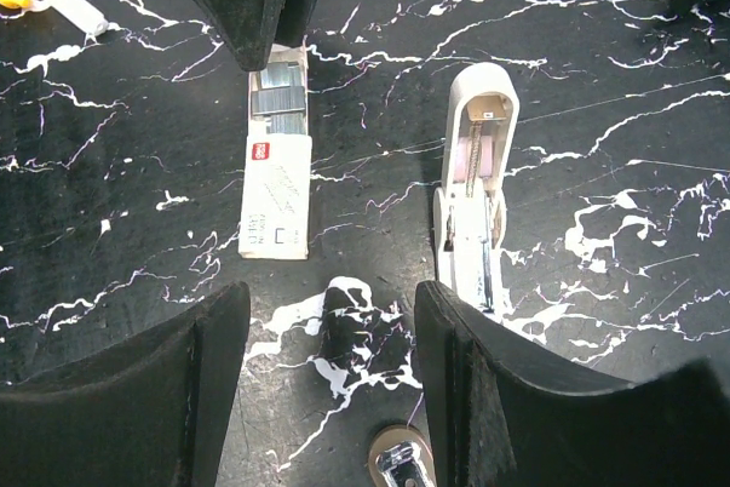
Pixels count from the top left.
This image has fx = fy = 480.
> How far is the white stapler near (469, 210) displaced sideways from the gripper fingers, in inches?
2.2 inches to the right
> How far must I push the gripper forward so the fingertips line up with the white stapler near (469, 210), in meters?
0.054 meters
